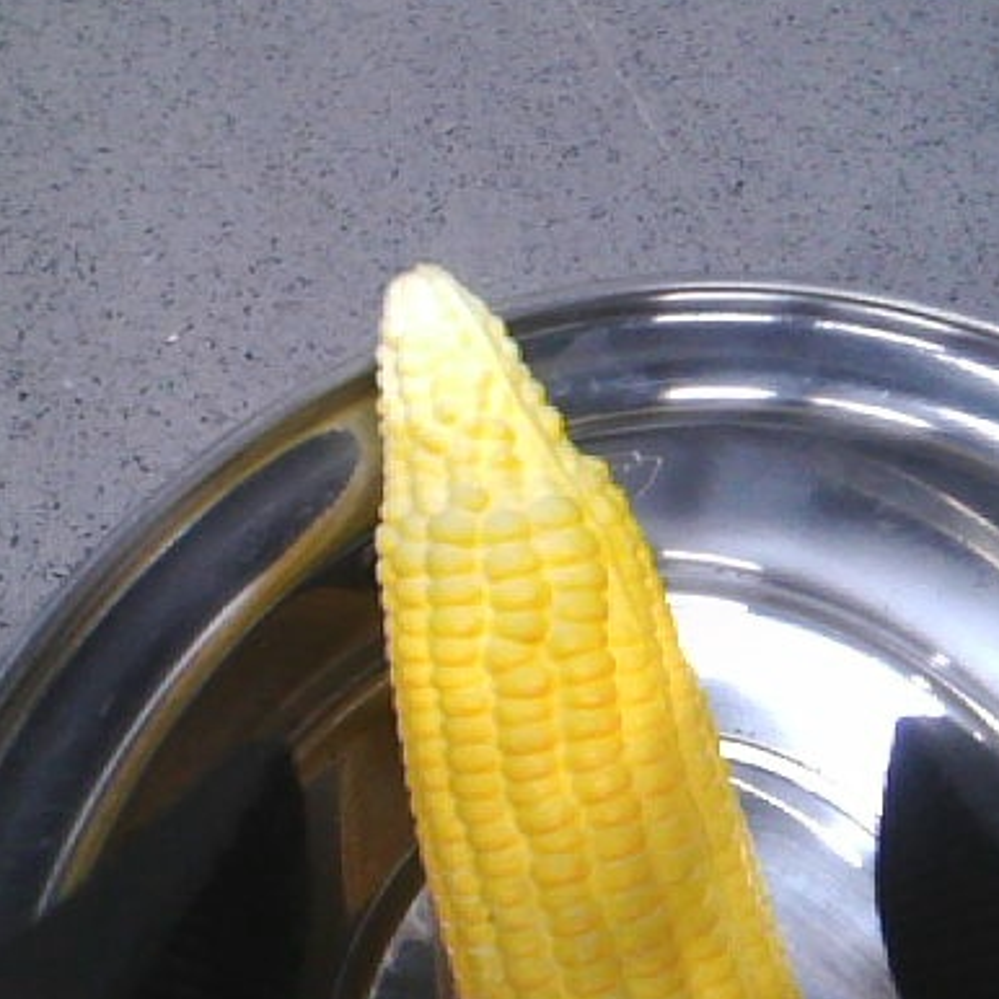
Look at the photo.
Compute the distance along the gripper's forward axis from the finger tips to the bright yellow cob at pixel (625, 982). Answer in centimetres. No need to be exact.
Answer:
Around 2 cm to go.
